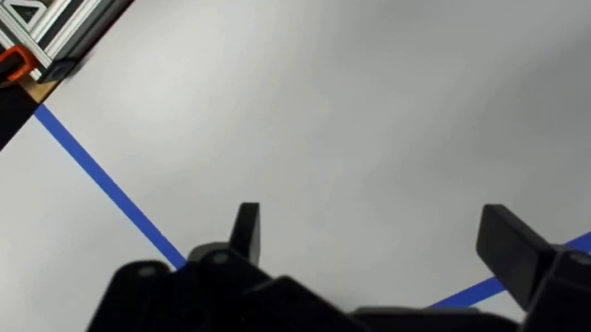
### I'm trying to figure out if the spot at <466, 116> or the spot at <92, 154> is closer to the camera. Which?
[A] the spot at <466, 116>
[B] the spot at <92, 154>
[A] the spot at <466, 116>

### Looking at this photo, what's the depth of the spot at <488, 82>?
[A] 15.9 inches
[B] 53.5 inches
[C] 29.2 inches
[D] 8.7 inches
[A] 15.9 inches

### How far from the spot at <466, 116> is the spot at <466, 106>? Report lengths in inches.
0.4 inches

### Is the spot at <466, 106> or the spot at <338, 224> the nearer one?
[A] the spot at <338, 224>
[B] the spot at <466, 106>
[B] the spot at <466, 106>

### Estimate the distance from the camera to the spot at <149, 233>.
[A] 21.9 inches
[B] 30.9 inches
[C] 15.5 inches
[A] 21.9 inches

